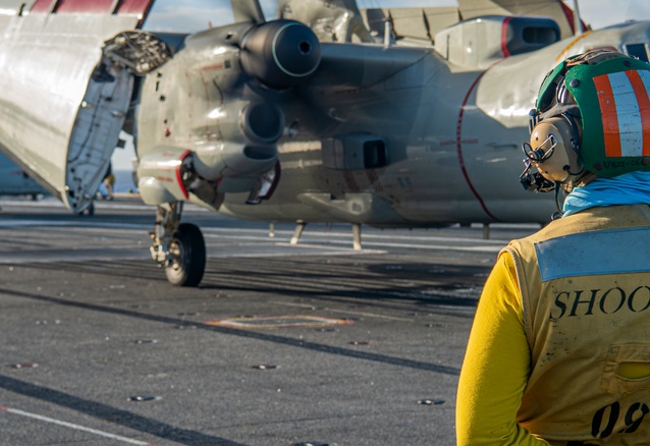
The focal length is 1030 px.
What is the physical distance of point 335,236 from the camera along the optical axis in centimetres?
3042

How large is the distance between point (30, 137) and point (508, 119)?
921 centimetres

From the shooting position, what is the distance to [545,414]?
2362 mm

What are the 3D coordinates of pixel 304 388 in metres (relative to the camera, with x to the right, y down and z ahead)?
(-0.17, 1.36, 8.52)

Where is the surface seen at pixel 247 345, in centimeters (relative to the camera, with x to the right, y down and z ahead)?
(-80, 127, 1074)

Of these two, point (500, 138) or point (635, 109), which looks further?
point (500, 138)

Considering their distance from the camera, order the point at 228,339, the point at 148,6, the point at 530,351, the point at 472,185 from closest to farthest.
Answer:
the point at 530,351 < the point at 228,339 < the point at 472,185 < the point at 148,6

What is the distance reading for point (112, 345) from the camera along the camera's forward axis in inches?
422

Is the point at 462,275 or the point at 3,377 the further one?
the point at 462,275

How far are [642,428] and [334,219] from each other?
46.8 feet

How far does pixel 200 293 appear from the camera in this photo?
15729mm

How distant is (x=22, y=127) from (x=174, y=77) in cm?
404

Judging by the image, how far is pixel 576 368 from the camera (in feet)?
7.50

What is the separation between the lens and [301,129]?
624 inches

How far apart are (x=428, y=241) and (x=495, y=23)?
14.0 meters

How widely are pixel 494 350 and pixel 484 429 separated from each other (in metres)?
0.17

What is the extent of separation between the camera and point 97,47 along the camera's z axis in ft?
54.7

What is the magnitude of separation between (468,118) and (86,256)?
12.1 m

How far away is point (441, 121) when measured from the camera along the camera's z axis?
13.9m

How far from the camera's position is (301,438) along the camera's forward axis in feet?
22.5

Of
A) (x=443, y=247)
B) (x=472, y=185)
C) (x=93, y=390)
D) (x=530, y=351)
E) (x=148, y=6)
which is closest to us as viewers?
(x=530, y=351)

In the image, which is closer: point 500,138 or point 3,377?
point 3,377

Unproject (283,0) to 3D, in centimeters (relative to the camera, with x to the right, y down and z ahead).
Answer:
(-71, -385, 1775)
